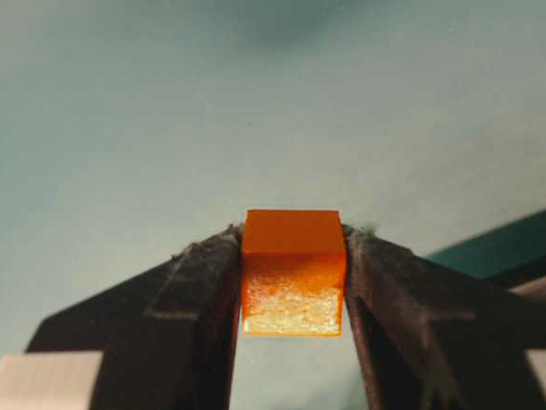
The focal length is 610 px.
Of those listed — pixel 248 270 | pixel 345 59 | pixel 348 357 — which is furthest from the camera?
pixel 348 357

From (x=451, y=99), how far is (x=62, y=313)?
20.0 centimetres

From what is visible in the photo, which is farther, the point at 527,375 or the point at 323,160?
the point at 323,160

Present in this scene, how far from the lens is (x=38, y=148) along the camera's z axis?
0.906 ft

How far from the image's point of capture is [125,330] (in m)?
0.084

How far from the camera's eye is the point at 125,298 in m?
0.097

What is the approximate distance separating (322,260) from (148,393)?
0.063 metres

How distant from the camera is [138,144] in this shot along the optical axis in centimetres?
27.1

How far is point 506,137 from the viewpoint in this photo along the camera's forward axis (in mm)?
256

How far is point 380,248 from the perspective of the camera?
12.7 centimetres

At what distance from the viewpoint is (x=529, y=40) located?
0.238m

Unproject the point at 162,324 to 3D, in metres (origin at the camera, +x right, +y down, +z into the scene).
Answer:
(-0.016, 0.017, 0.085)

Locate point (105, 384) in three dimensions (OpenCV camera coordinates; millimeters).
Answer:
(-21, 23, 77)

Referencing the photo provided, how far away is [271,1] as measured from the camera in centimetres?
23.9

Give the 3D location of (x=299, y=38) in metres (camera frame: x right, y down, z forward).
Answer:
(0.011, -0.067, 0.245)

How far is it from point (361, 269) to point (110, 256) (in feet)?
0.637

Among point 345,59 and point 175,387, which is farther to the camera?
point 345,59

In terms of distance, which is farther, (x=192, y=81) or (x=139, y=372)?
(x=192, y=81)

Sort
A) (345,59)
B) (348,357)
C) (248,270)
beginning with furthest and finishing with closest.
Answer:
(348,357) > (345,59) > (248,270)

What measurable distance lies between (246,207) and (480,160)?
0.104 metres

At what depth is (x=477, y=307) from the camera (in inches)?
3.71

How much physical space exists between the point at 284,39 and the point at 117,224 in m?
0.118

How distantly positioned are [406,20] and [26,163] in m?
0.179
